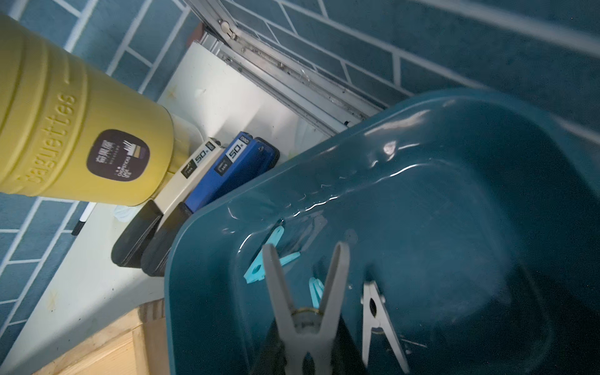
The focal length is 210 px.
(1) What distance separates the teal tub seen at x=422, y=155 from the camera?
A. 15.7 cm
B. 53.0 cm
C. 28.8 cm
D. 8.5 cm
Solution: A
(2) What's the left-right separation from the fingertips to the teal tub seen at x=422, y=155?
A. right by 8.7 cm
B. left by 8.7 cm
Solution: A
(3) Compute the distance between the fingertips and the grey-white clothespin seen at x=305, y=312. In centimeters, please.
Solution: 1.0 cm.
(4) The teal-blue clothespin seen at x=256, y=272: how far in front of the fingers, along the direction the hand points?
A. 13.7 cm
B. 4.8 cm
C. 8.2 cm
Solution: C
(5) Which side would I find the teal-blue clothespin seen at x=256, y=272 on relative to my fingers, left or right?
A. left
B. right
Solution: A
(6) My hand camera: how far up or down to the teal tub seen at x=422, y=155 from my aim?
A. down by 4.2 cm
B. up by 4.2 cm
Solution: B
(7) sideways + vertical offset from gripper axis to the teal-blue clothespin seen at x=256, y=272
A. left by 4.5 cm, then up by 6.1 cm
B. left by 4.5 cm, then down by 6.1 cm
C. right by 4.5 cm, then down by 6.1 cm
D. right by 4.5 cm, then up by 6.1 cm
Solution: B
